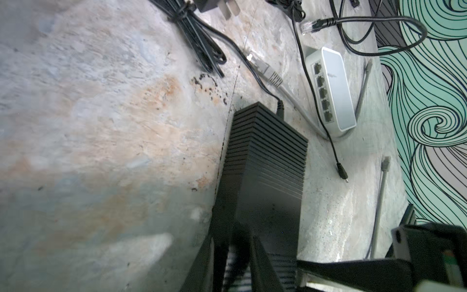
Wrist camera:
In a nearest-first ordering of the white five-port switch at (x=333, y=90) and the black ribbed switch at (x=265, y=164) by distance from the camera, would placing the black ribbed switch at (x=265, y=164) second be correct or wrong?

wrong

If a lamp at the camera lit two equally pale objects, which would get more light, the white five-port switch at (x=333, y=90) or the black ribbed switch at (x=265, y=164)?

the black ribbed switch

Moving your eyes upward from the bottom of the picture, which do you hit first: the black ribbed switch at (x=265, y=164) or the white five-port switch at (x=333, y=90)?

the black ribbed switch

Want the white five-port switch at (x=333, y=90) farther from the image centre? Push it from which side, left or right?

left

